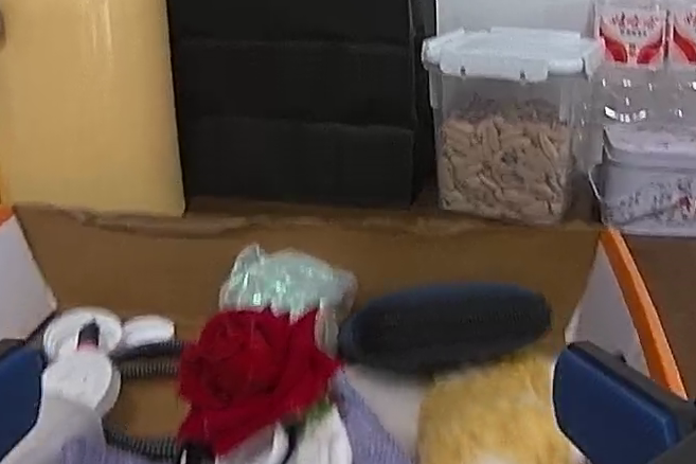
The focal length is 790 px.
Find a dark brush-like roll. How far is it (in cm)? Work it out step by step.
Position in the image: (418, 331)
Edge pixels: (338, 342), (551, 312)
Apparent span = √((551 - 338)² + (342 - 312)²) = 215 px
Actual span ≈ 7.7 cm
Distance from the camera = focal length × actual span / apparent span = 790 × 7.7 / 215 = 28.3 cm
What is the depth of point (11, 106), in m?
0.513
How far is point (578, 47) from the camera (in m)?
0.544
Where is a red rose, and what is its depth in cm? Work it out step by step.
Position in the image: (254, 369)
Edge pixels: (187, 401), (315, 335)
Apparent span = √((315 - 187)² + (401 - 335)²) = 144 px
Actual span ≈ 4.8 cm
Distance from the camera = focal length × actual span / apparent span = 790 × 4.8 / 144 = 26.3 cm
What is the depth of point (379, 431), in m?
0.259
